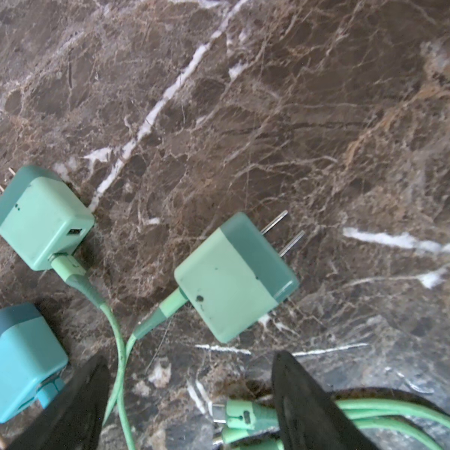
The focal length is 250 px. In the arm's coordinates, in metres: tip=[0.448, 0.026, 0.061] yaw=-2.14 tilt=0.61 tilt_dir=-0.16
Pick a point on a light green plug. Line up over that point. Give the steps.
Light green plug: at (233, 276)
Spot straight below the gripper: (212, 327)
Error right in the picture ≈ 0.015 m
Error up in the picture ≈ 0.029 m
Picture right, in the arm's axes = (cos(yaw), sin(yaw)) = (cos(-2.14), sin(-2.14)) = (-0.539, -0.842)
Picture up, in the arm's axes = (-sin(yaw), cos(yaw)) = (0.842, -0.539)
Move = error right × picture right + error up × picture up = 0.015 × (-0.539, -0.842) + 0.029 × (0.842, -0.539) = (0.016, -0.028) m
New position = tip + move = (0.448, 0.026) + (0.016, -0.028) = (0.464, -0.002) m
Length of the move = √(0.016² + (-0.028)²) = 0.032 m
Already lined up (within 0.02 m)? 0.032 ≥ 0.02, so no
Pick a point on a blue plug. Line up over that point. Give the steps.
Blue plug: at (14, 358)
Spot straight below the gripper: (212, 327)
Error right in the picture ≈ -0.104 m
Error up in the picture ≈ -0.016 m
Picture right, in the arm's axes = (cos(yaw), sin(yaw)) = (cos(-2.14), sin(-2.14)) = (-0.539, -0.842)
Picture up, in the arm's axes = (-sin(yaw), cos(yaw)) = (0.842, -0.539)
Move = error right × picture right + error up × picture up = -0.104 × (-0.539, -0.842) + (-0.016) × (0.842, -0.539) = (0.043, 0.096) m
New position = tip + move = (0.448, 0.026) + (0.043, 0.096) = (0.491, 0.122) m
Length of the move = √(0.043² + 0.096²) = 0.105 m
Already lined up (within 0.02 m)? 0.105 ≥ 0.02, so no
